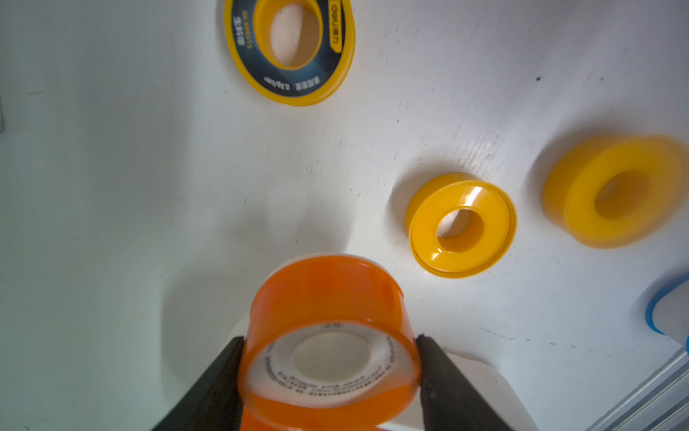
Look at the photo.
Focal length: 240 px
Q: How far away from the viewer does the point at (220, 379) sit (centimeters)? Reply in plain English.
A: From the lens, the point at (220, 379) is about 7.2cm away.
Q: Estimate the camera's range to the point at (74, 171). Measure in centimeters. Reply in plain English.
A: The camera sees the point at (74, 171) at a depth of 14.5cm.
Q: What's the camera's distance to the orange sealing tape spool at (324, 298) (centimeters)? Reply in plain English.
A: The z-distance from the camera to the orange sealing tape spool at (324, 298) is 7.3cm.
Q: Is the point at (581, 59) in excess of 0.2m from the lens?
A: No.
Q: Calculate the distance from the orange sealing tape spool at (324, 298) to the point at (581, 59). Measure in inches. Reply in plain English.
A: Measured in 3D, the distance from the orange sealing tape spool at (324, 298) to the point at (581, 59) is 6.0in.
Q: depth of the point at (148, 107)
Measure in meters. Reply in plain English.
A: The point at (148, 107) lies at roughly 0.129m from the camera.
